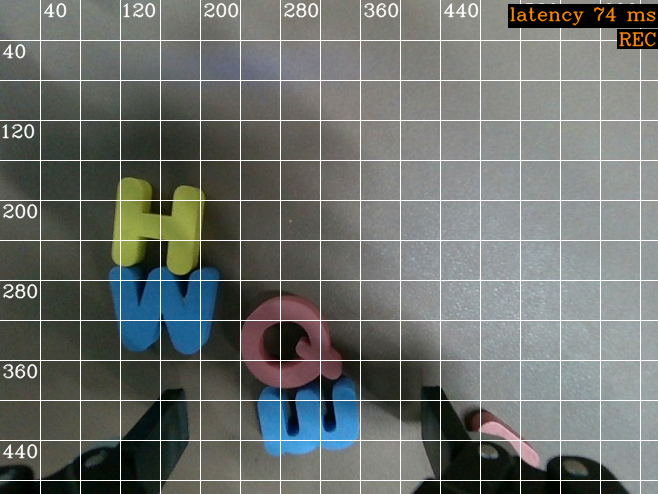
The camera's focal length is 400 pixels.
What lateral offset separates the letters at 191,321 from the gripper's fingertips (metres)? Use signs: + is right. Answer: -0.04
